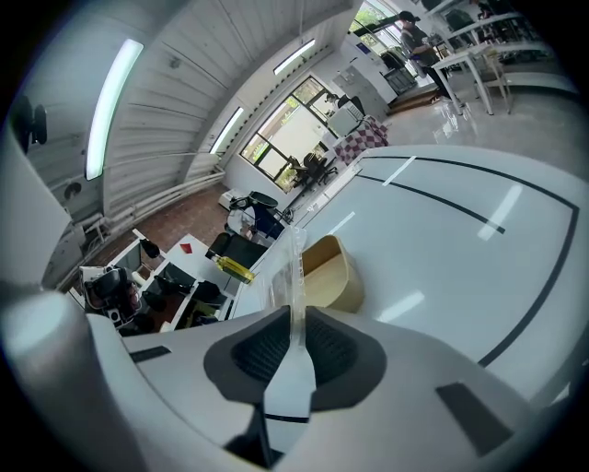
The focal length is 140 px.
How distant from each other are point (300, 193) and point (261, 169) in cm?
153.0

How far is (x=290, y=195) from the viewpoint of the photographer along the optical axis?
4.616m

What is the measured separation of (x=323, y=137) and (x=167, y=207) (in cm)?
462.9

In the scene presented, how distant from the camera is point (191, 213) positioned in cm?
277.8

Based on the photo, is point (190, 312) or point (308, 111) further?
point (308, 111)

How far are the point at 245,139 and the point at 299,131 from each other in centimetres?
175.6

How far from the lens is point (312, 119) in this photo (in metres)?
3.597

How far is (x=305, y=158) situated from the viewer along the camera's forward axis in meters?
3.650

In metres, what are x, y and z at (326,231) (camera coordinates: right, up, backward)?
(0.071, 0.015, -0.318)

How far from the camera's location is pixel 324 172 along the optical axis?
3595 mm

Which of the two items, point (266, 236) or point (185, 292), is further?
point (266, 236)

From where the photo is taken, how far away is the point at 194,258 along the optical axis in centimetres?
161.4

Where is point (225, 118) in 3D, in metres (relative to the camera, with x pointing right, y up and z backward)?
(-1.694, 2.874, -2.525)

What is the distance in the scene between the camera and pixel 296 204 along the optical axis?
4.578 m

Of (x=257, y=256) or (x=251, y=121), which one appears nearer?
(x=257, y=256)

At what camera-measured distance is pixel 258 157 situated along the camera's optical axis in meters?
4.157

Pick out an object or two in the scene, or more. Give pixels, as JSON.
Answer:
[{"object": "tan tray", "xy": [329, 274]}, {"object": "thin clear plastic sheet", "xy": [294, 264]}]

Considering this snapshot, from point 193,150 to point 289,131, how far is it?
9.495ft
